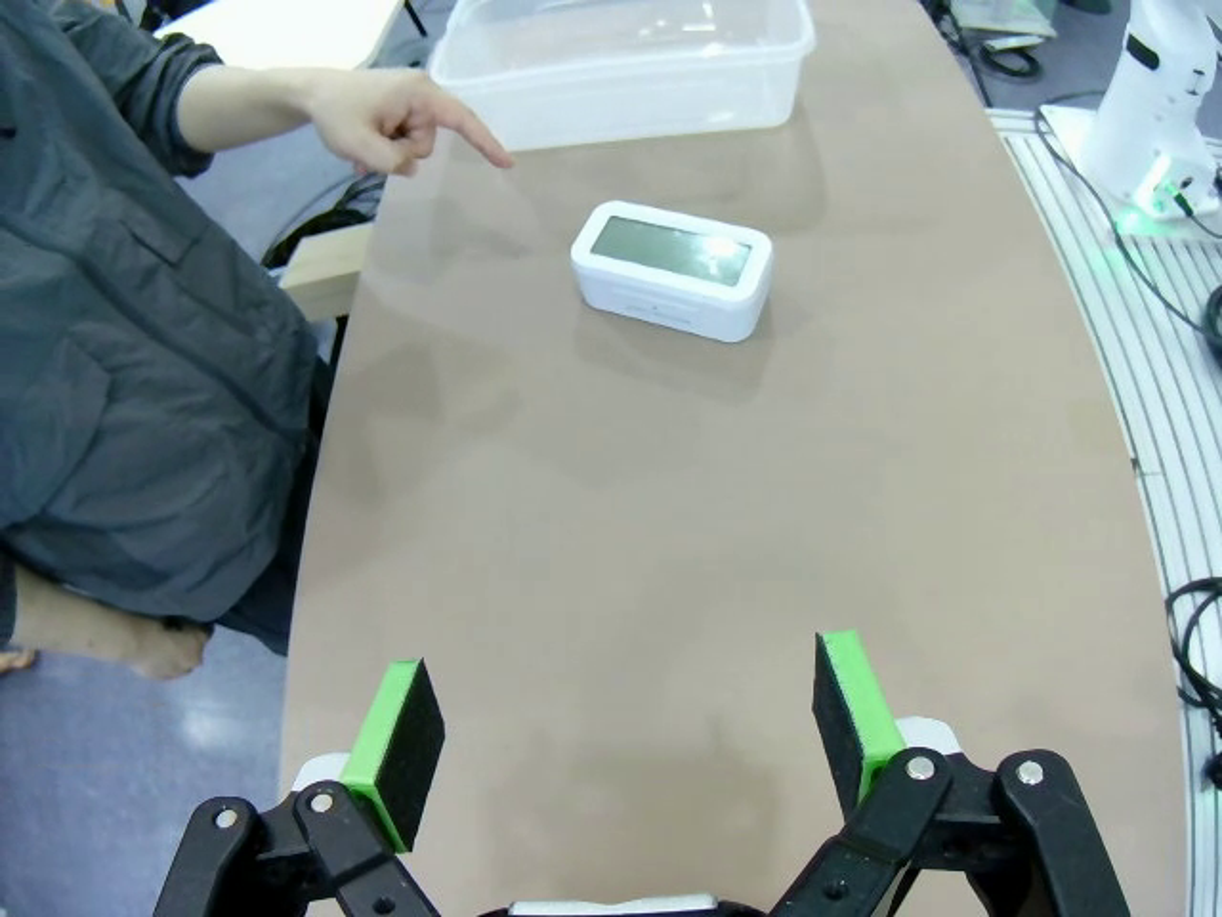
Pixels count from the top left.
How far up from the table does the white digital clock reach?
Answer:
47 mm
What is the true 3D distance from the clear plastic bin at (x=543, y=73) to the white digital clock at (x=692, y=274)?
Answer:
219 mm
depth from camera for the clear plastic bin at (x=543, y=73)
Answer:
493 mm
